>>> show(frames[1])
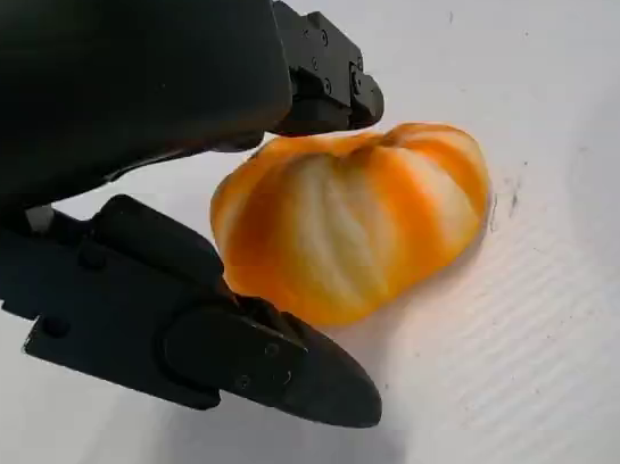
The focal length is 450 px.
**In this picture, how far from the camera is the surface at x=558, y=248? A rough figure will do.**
Estimated at 6 in.

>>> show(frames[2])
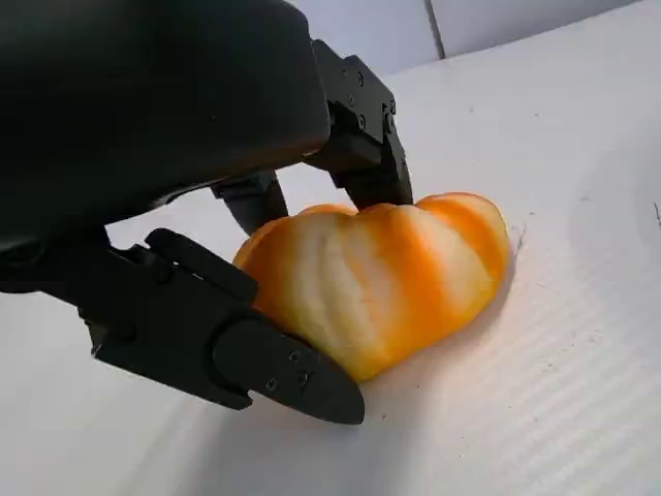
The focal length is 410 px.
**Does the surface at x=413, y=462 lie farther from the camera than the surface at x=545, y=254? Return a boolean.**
false

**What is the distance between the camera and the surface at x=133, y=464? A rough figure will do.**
Roughly 6 in from the viewpoint.

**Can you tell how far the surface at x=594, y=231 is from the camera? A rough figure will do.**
6 in.

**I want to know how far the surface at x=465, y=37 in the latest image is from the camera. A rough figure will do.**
Depth: 18 in.

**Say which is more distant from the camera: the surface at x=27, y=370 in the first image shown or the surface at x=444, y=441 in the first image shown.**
It's the surface at x=27, y=370 in the first image shown.

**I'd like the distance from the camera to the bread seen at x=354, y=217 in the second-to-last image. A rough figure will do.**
Its depth is about 5 in.

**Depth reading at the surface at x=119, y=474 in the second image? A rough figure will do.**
Around 6 in.

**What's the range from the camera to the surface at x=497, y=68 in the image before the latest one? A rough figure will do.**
About 9 in.

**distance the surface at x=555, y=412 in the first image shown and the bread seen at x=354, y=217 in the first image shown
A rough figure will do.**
It comes to 3 in.

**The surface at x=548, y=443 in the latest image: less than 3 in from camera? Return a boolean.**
false

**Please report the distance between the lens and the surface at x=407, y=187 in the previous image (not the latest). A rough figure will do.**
Maybe 6 in.

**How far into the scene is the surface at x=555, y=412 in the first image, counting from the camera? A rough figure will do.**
5 in, roughly.

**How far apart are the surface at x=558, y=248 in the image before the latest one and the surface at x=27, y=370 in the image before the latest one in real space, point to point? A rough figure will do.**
About 10 in.

